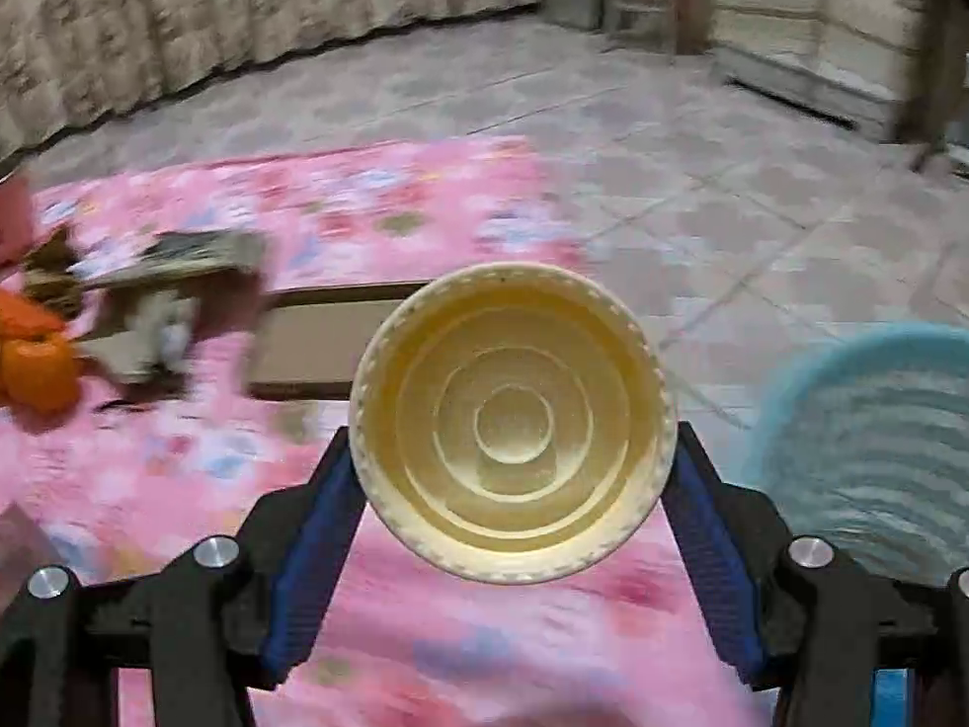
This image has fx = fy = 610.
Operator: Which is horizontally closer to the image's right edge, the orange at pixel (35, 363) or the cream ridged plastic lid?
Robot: the cream ridged plastic lid
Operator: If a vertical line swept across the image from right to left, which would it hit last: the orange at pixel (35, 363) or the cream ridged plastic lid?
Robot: the orange
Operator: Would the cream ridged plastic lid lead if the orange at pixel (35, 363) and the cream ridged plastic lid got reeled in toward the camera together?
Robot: yes
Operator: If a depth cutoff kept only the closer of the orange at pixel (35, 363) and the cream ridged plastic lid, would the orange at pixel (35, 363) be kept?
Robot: no
